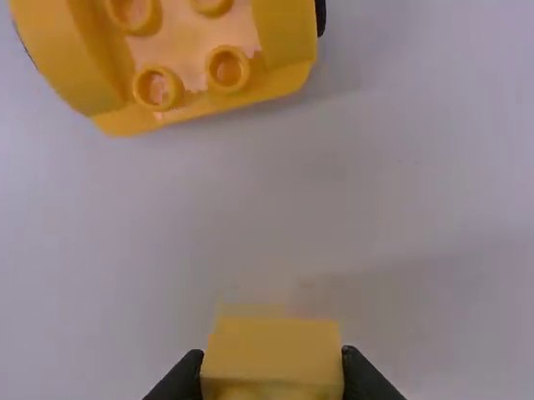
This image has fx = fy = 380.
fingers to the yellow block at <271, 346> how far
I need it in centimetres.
1.0 centimetres.
